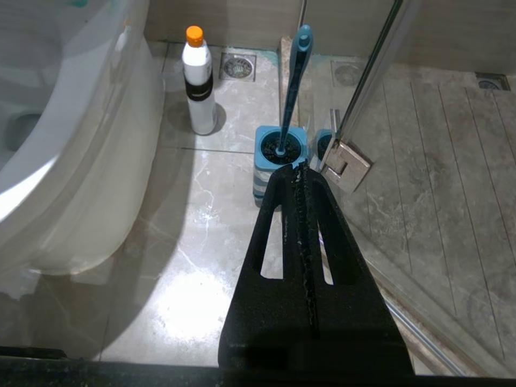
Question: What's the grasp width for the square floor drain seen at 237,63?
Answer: 9.4 centimeters

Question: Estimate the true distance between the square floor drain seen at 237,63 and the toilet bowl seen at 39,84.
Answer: 52.9 centimeters

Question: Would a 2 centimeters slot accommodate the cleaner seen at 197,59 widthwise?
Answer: Nope

